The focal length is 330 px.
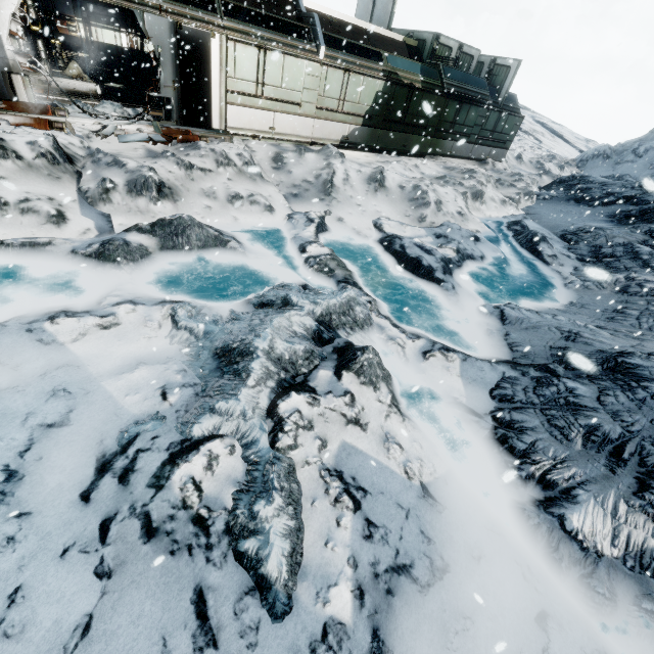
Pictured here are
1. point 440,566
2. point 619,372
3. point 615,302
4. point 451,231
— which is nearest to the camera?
point 440,566

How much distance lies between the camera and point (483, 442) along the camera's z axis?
4.81 metres

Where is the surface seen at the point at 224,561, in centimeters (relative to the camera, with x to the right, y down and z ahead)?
(-90, 205, 286)

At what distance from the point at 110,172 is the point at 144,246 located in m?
2.84

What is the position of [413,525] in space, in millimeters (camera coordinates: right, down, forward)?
(932, 2145, 3529)

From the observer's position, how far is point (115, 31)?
14867mm

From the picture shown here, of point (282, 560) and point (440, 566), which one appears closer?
point (282, 560)

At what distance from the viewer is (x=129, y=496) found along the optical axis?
310cm

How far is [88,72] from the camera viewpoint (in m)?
15.2

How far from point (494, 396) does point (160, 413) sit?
4947 millimetres

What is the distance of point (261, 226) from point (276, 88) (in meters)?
6.78

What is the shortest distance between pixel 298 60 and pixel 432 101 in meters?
7.37

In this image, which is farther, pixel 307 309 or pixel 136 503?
pixel 307 309

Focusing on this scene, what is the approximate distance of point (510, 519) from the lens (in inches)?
160

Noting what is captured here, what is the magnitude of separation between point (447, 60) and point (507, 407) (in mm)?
19513

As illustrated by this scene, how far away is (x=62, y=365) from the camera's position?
4.28 metres

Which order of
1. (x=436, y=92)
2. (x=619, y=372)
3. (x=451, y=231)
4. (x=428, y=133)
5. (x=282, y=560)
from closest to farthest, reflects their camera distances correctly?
(x=282, y=560) → (x=619, y=372) → (x=451, y=231) → (x=436, y=92) → (x=428, y=133)

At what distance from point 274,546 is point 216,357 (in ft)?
8.60

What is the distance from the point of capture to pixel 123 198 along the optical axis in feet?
25.0

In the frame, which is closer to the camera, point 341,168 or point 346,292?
point 346,292

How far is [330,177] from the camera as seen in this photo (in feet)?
36.2

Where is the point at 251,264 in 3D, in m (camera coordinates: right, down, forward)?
(-1.72, -1.44, 7.48)

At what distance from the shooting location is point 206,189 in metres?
8.80
